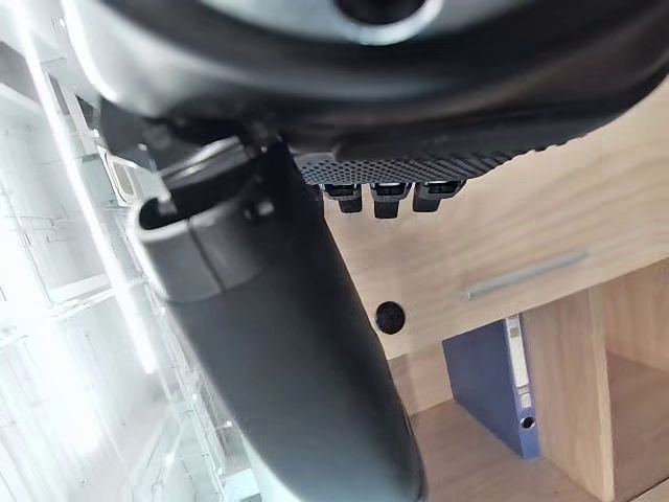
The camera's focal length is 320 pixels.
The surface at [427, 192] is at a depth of 139 mm.
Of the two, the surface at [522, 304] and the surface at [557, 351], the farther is the surface at [557, 351].
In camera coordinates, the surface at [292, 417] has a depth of 61 mm.
